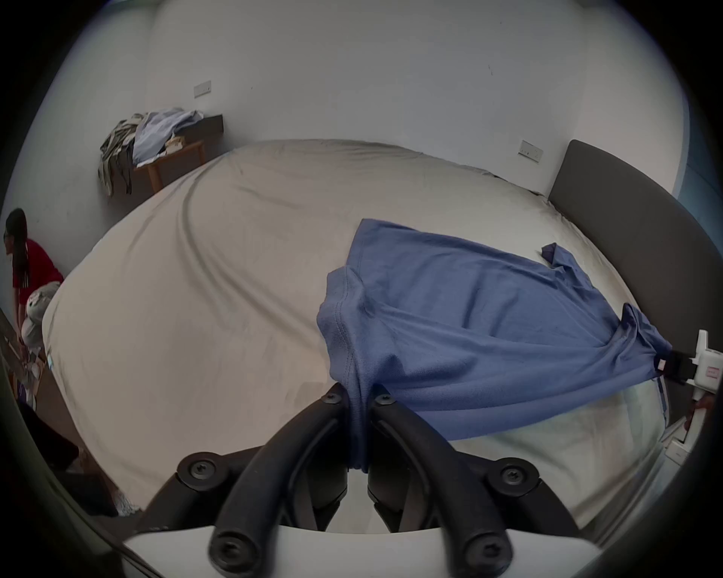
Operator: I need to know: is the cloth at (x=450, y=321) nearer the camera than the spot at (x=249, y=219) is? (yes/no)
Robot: yes
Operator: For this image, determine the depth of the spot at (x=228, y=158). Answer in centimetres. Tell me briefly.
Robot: The spot at (x=228, y=158) has a depth from the camera of 74.3 centimetres.
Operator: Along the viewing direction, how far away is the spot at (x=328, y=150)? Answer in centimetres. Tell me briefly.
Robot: Measured from the camera, the spot at (x=328, y=150) is 83.1 centimetres away.
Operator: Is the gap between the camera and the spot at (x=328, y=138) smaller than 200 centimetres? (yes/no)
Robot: yes
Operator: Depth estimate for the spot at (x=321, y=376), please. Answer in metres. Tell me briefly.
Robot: Along the camera's viewing axis, the spot at (x=321, y=376) is 0.192 metres out.
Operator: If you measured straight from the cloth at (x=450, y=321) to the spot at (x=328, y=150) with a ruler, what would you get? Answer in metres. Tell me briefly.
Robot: The Euclidean distance from the cloth at (x=450, y=321) to the spot at (x=328, y=150) measures 0.934 metres.
